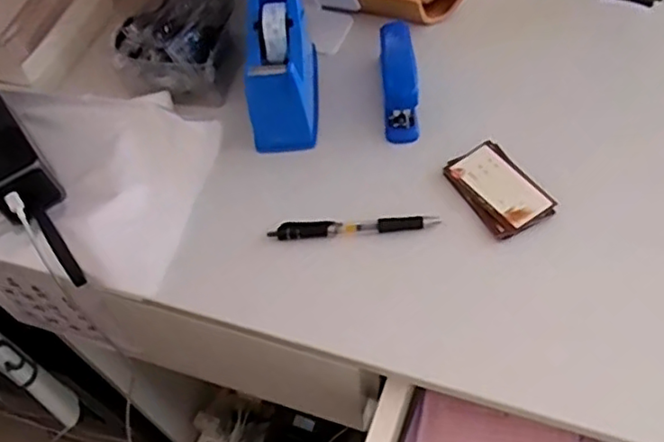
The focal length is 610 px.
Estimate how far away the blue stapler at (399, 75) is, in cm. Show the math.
Endpoints: (395, 21), (404, 143)
Physical size ≈ 11.4 cm
Apparent size = √((404 - 395)² + (143 - 21)²) = 122 px
Distance from the camera = focal length · physical size / apparent size = 610 · 11.4 / 122 = 57.0 cm
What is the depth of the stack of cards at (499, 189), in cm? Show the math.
Endpoints: (468, 151), (531, 226)
Physical size ≈ 8.4 cm
Apparent size = √((531 - 468)² + (226 - 151)²) = 98 px
Distance from the camera = focal length · physical size / apparent size = 610 · 8.4 / 98 = 52.3 cm
